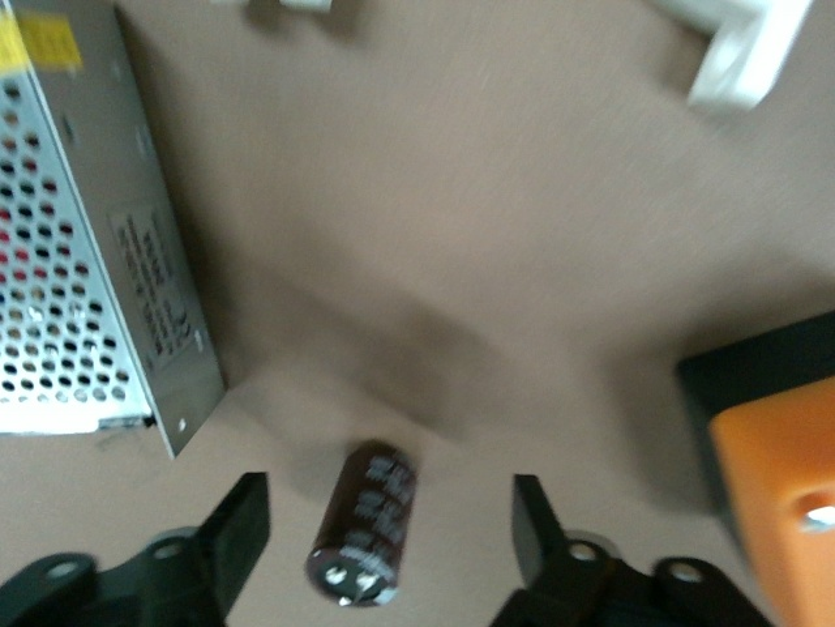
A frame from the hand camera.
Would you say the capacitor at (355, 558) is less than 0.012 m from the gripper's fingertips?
No
